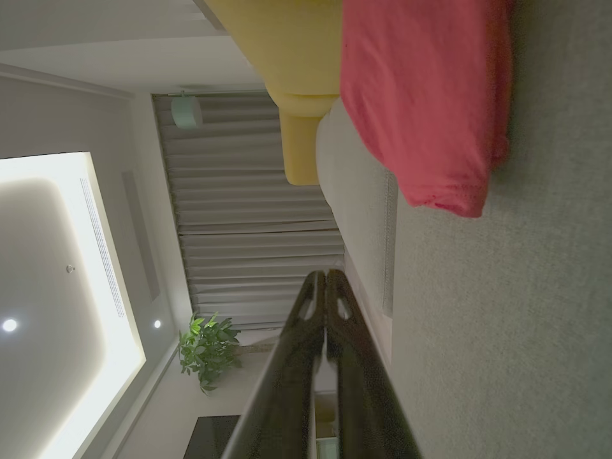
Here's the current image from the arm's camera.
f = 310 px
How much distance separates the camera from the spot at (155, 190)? 3.7m or so.
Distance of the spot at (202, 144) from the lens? Its depth is about 3.6m.
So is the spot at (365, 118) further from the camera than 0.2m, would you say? yes
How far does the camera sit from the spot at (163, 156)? Maybe 3.6m.
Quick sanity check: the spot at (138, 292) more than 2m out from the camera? yes
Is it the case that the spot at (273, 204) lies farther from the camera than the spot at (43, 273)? yes
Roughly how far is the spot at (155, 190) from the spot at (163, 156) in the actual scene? It comes to 0.4m.
